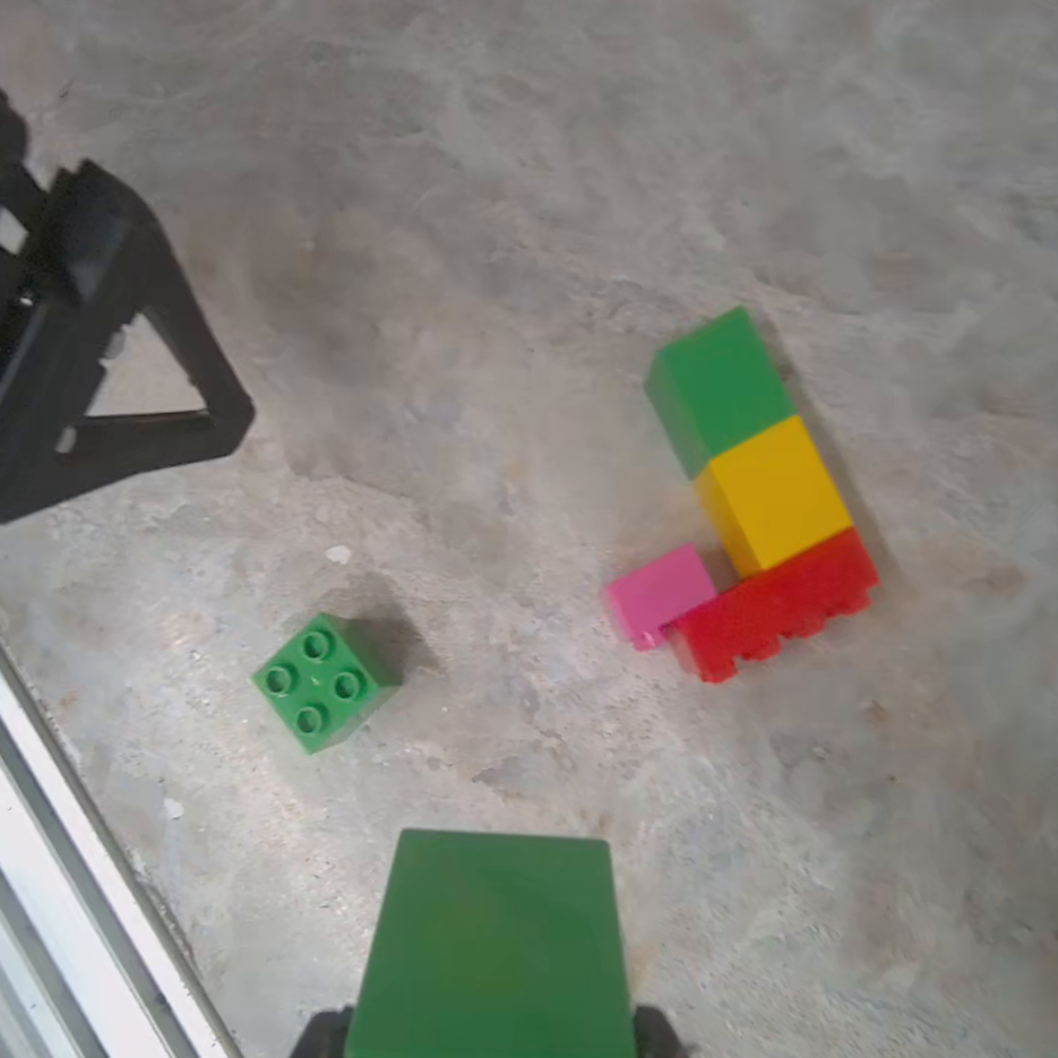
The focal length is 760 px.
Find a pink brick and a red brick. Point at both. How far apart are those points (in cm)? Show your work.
Pink brick: pixel (661, 588), depth: about 25.2 cm
Red brick: pixel (780, 605), depth: about 24.8 cm
Gap across the image: about 3.8 cm
Depth gap = 25.2 - 24.8 = 0.4 cm
Distance = sqrt(gap across the image^2 + depth gap^2) = sqrt(3.8^2 + 0.4^2) = 3.8 cm
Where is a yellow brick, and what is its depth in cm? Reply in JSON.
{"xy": [780, 496], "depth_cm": 25.0}
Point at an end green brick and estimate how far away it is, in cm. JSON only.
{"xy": [720, 383], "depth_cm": 25.6}
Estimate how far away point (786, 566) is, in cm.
24.8
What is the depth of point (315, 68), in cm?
31.1
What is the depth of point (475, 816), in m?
0.283
